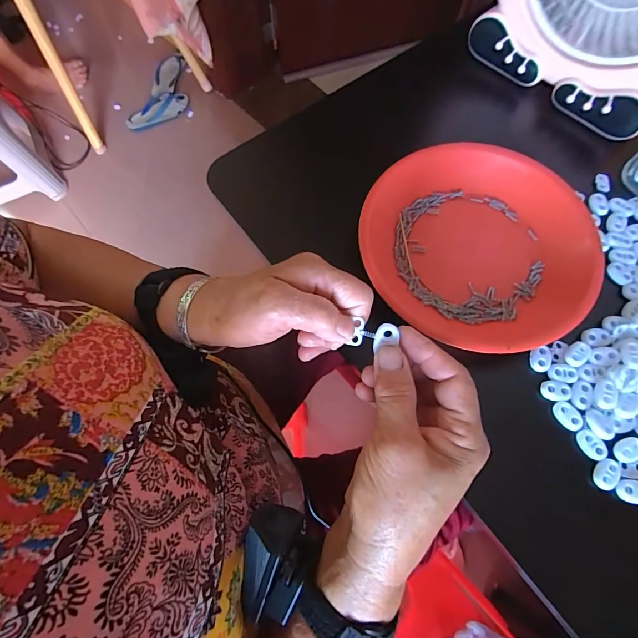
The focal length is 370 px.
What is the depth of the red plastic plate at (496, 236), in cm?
32.3
